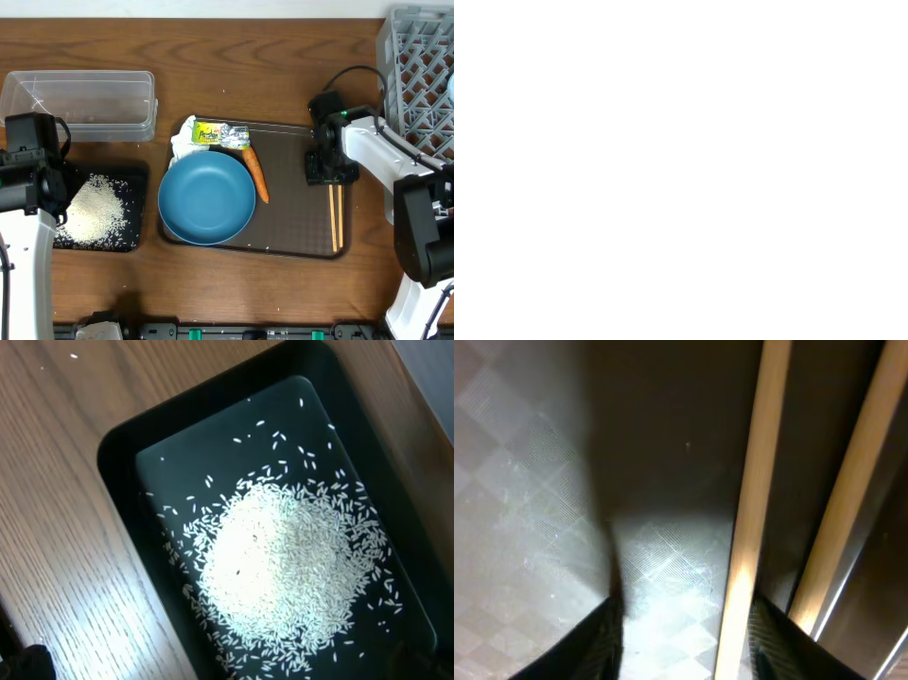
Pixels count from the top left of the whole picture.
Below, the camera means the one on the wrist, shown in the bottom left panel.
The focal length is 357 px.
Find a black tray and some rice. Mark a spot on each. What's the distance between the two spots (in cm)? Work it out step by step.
Black tray: pixel (123, 460), depth ≈ 28.1 cm
Rice: pixel (287, 576), depth ≈ 28.2 cm
Offset in the image plane ≈ 15.9 cm
Depth offset = 28.2 - 28.1 = 0.1 cm
Straight-line distance = √(offset in the image plane² + depth offset²) = √(15.9² + 0.1²) = 15.9 cm
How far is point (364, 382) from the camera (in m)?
0.28
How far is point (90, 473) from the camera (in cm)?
29.4
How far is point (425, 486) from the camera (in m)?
0.28
